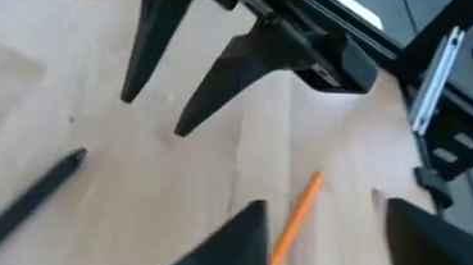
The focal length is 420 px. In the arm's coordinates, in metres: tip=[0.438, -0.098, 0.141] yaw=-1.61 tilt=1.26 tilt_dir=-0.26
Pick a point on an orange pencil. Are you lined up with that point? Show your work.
Orange pencil: at (307, 199)
Spot straight below the gripper: below the image
Error right in the image ≈ 0.097 m
Error up in the image ≈ 0.142 m
Image right, in the arm's axes = (cos(yaw), sin(yaw)) = (cos(-1.61), sin(-1.61)) = (-0.039, -0.999)
Image up, in the arm's axes = (-sin(yaw), cos(yaw)) = (0.999, -0.039)
Move = error right × image right + error up × image up = 0.097 × (-0.039, -0.999) + 0.142 × (0.999, -0.039) = (0.138, -0.102) m
New position = tip + move = (0.438, -0.098) + (0.138, -0.102) = (0.576, -0.200) m
Distance to move = √(0.138² + (-0.102)²) = 0.172 m
Lined up (within 0.02 m)? 0.172 ≥ 0.02, so no
